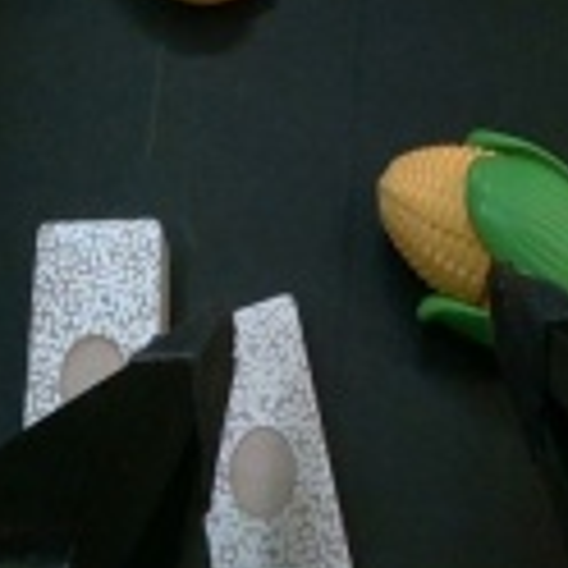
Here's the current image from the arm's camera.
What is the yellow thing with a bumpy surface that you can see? A toy corn cob
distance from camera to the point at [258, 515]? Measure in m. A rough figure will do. 0.18
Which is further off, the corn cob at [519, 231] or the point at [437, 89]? point at [437, 89]
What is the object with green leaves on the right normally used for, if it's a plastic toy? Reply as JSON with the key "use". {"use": "pretend play"}
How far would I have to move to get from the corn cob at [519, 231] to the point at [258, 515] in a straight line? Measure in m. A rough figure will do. 0.08
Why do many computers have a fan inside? The fan moves air to keep the computer's parts from overheating.
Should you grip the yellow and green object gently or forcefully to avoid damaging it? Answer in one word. Gently
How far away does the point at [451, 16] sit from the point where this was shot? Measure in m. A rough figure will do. 0.22
